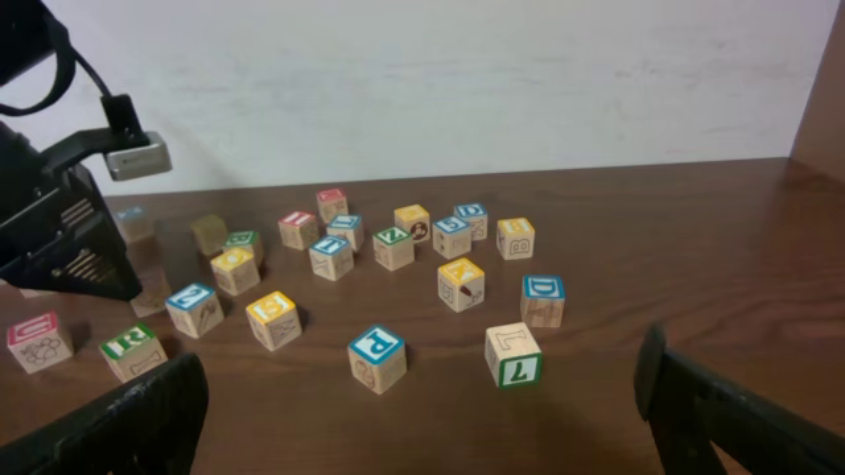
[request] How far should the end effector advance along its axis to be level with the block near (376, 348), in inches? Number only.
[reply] 6
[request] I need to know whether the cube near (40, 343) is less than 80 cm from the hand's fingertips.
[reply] yes
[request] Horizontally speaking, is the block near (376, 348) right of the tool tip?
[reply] no
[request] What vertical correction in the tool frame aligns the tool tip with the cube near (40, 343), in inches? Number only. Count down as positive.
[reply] 6
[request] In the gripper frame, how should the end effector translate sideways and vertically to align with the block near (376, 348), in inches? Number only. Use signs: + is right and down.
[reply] (-1, 5)
